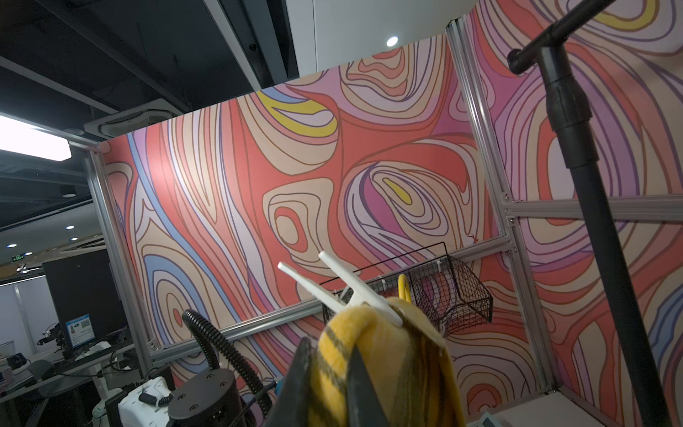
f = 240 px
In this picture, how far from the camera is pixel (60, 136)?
I'd say 0.532m.
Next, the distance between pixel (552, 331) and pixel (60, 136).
Just about 1.283m.
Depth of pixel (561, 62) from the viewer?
Roughly 0.259m.
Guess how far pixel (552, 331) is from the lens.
Somewhere near 0.633m.
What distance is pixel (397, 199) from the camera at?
About 0.664m.
